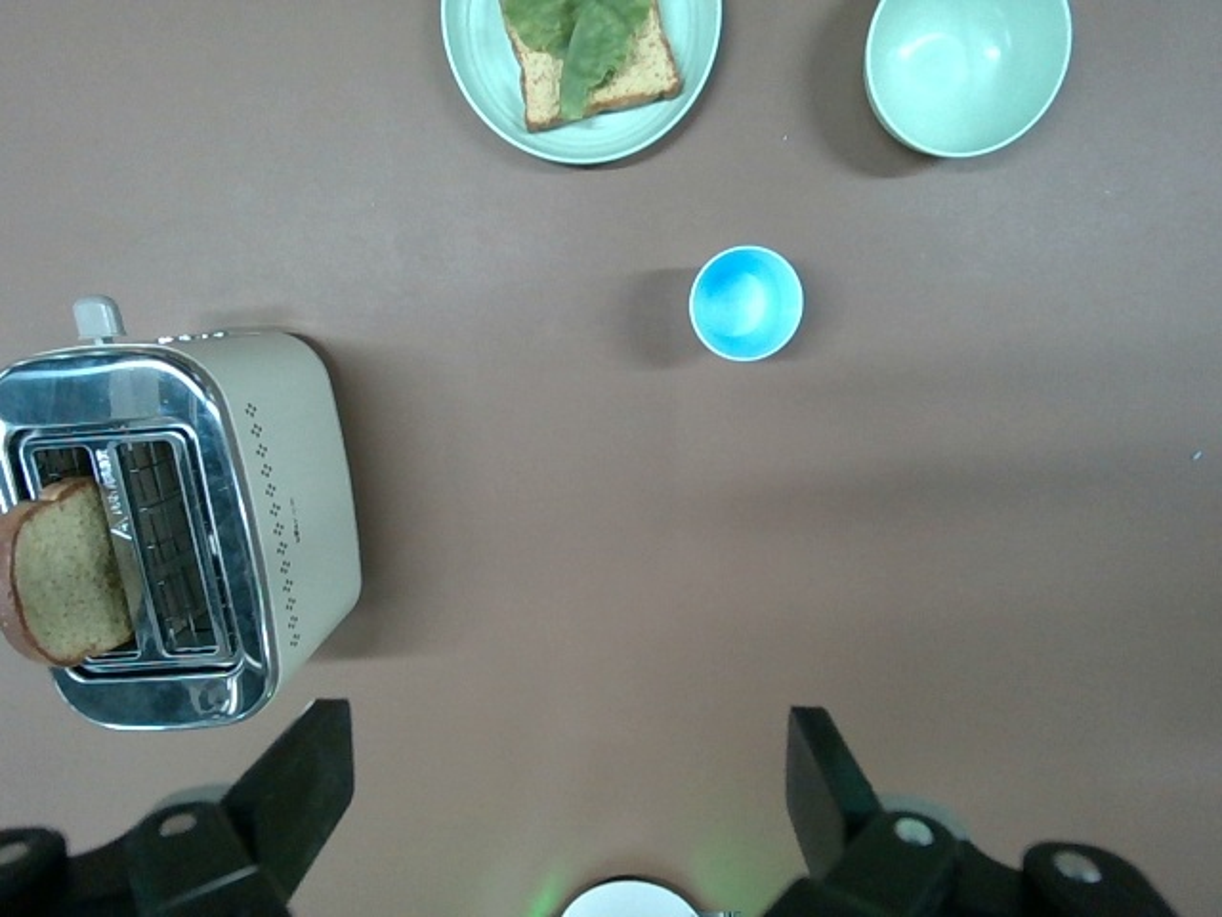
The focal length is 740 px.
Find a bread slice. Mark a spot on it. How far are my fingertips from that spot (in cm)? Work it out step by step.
Where the fingertips would meet: pixel (570, 746), depth ≈ 16.4 cm
Bread slice: pixel (65, 616), depth ≈ 43.7 cm
Forward = object depth − fingertip depth = 43.7 − 16.4 = 27.3 cm
Right of the fingertips ≈ -31.8 cm
Down from the fingertips ≈ 2.7 cm
Straight-line distance = √(forward² + right² + down²) = √(27.3² + (-31.8)² + 2.7²) = 42.0 cm
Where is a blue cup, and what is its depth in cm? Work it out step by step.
Pixel: (745, 306)
Edge pixels: (746, 247), (746, 360)
Size in pixels = 360 − 247 = 113 px
True size ≈ 8.1 cm
Distance from the camera = focal length × true size ÷ size in pixels = 740 × 8.1 ÷ 113 = 53.0 cm
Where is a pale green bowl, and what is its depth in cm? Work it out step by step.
Pixel: (961, 71)
Edge pixels: (865, 78), (1062, 78)
Size in pixels = 1062 − 865 = 197 px
True size ≈ 12.9 cm
Distance from the camera = focal length × true size ÷ size in pixels = 740 × 12.9 ÷ 197 = 48.5 cm
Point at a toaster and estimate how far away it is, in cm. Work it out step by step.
Pixel: (205, 434)
Edge pixels: (161, 339), (199, 727)
Size in pixels = √((199 − 161)² + (727 − 339)²) = 390 px
True size ≈ 25.1 cm
Distance from the camera = focal length × true size ÷ size in pixels = 740 × 25.1 ÷ 390 = 47.6 cm
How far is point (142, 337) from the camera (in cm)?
60.3
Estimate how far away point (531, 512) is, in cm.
62.9
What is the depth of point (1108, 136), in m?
0.55
